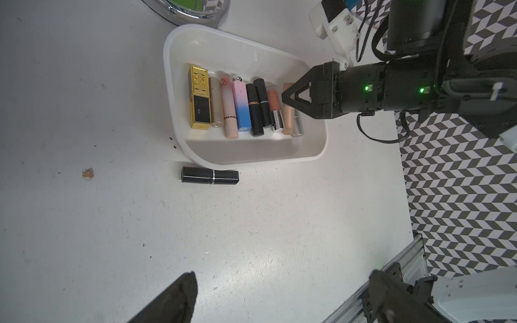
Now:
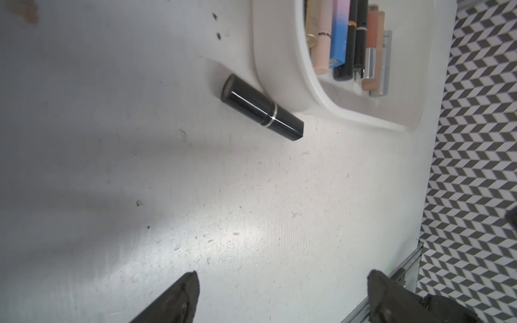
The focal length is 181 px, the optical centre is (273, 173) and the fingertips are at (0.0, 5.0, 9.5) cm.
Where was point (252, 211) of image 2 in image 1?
[216, 237]
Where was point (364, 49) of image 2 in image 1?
[270, 113]
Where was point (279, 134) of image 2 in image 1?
[225, 184]
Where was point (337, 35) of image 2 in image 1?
[240, 114]
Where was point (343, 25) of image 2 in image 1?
[244, 107]
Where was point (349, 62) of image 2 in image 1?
[255, 126]
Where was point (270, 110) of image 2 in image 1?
[211, 175]
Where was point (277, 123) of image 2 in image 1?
[218, 179]
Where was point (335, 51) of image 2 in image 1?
[241, 123]
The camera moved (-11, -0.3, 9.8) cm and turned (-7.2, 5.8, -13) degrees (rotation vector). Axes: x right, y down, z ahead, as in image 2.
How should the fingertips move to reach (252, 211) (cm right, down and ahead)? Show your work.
Match in image 1: (216, 237)
Lens distortion: small
Without the rotation = (216, 237) rotated by (7.2, -5.8, 13) degrees = (187, 198)
Shift in x = 187 - 252 = -65 px
Pixels from centre = 187 - 273 = -86 px
Depth = (focal length * move right - pixels from centre * move ahead) / shift = (181 * (-11) - (-86) * 9.8) / (-65) = (-1991 - (-842.8)) / (-65) = -1148.2 / (-65) = 17.7 cm
Right of the camera = (x - centre x) * depth / focal length = (252 - 273) * 17.7 / 181 = -2.1 cm
Down from the camera = (y - centre y) * depth / focal length = (211 - 173) * 17.7 / 181 = 3.7 cm
From the fingertips = (right, down, depth) - fingertips = (-2.1, 3.7, 17.7) - (0.0, 5.0, 9.5) = (-2.1, -1.3, 8.2) cm
Between the fingers? no
